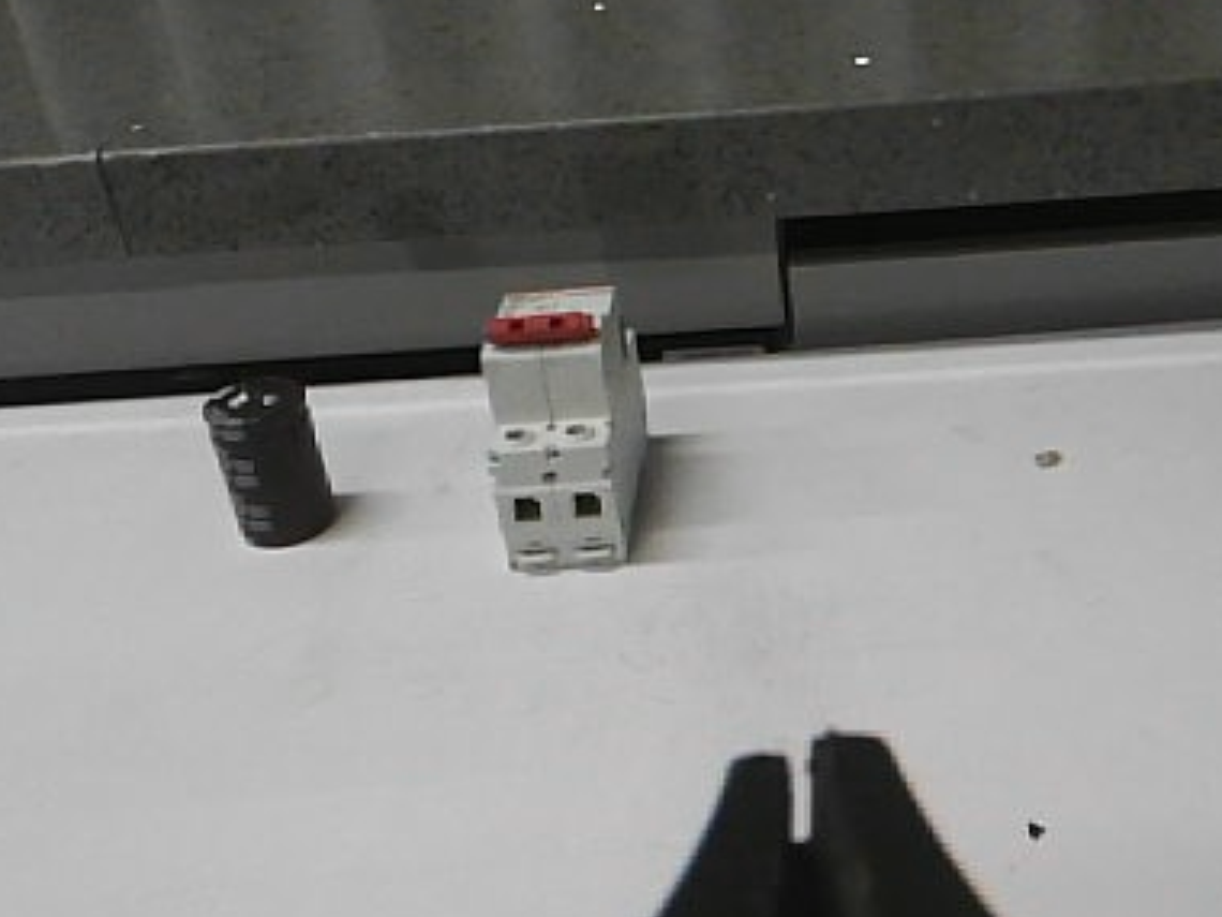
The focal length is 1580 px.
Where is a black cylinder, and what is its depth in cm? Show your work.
Position in the image: (265, 439)
Edge pixels: (246, 380), (295, 543)
Size in pixels = √((295 − 246)² + (543 − 380)²) = 170 px
True size ≈ 5.3 cm
Depth = focal length × true size ÷ size in pixels = 1580 × 5.3 ÷ 170 = 49.3 cm
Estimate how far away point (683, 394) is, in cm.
56.7
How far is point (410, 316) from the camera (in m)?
0.58
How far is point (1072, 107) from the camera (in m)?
0.53
